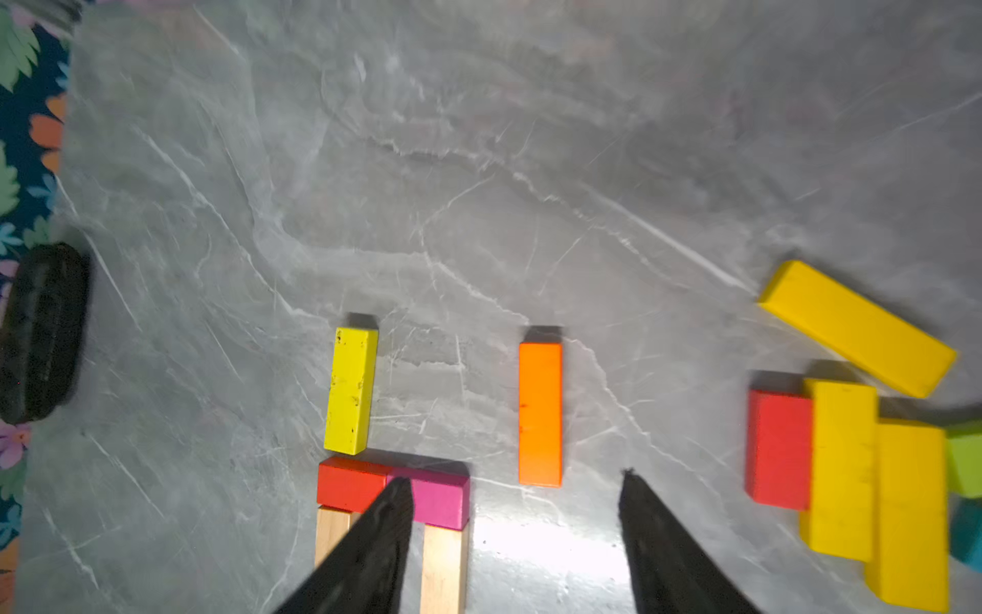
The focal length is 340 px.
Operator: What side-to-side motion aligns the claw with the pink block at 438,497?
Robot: left: 4.6 cm
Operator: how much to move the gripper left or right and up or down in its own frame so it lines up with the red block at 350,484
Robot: left: 11.5 cm, down: 14.2 cm
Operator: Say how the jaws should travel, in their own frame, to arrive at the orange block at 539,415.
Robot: right: 2.4 cm, down: 7.9 cm, forward: 11.2 cm
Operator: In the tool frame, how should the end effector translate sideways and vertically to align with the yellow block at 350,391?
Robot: left: 11.7 cm, down: 8.7 cm
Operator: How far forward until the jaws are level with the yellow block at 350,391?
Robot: approx. 14.3 cm
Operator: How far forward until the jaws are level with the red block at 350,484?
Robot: approx. 11.0 cm
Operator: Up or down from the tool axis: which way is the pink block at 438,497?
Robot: down
